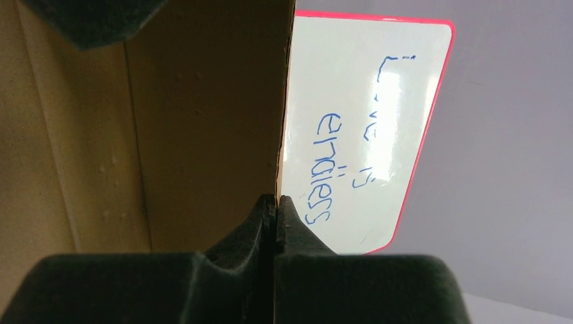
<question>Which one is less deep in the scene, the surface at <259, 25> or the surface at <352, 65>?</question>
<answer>surface at <259, 25></answer>
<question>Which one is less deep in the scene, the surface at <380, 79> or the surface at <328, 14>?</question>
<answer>surface at <328, 14></answer>
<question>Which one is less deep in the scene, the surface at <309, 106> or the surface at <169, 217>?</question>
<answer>surface at <169, 217></answer>
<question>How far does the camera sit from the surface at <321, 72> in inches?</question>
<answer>13.5</answer>
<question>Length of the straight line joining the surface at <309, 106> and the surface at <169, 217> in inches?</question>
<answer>8.7</answer>
